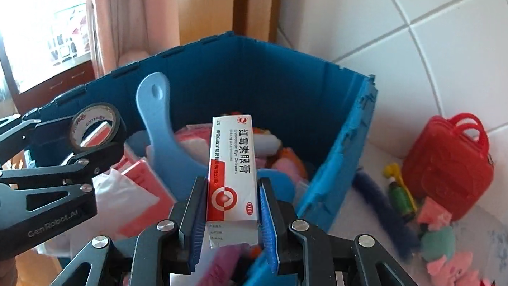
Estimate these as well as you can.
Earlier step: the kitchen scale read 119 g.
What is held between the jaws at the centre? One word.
Box
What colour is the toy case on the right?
The toy case on the right is red.
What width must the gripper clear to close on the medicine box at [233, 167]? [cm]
The medicine box at [233, 167] is roughly 2.5cm across.
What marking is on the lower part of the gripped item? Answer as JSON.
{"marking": "white circular logo on red"}
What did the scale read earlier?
It read 119 g.
